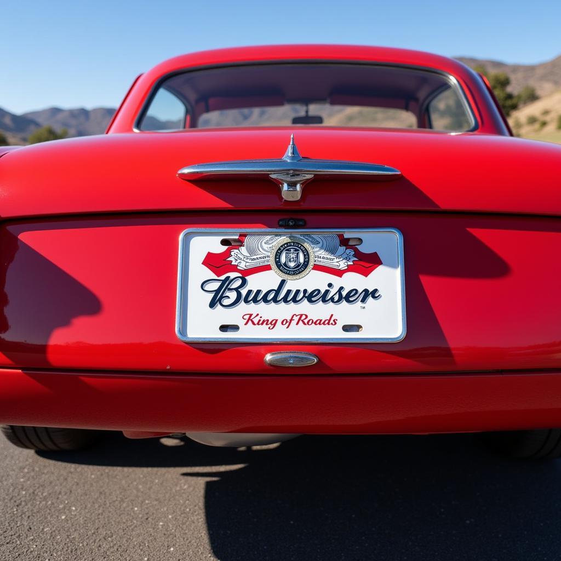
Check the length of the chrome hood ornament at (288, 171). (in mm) 320 mm
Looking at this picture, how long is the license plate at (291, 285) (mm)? 324 mm
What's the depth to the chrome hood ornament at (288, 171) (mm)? 1126 mm
